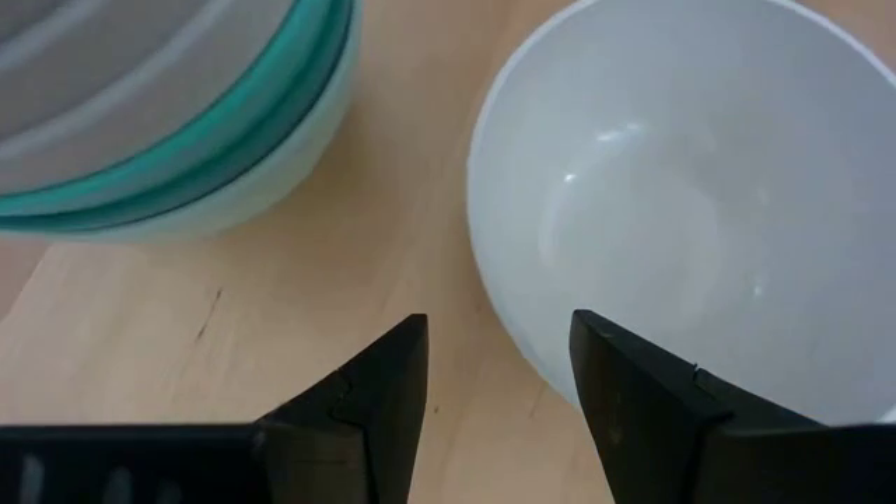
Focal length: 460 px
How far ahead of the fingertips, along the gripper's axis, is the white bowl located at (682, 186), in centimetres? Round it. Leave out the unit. 9
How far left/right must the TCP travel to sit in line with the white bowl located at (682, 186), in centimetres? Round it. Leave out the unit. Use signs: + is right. 9
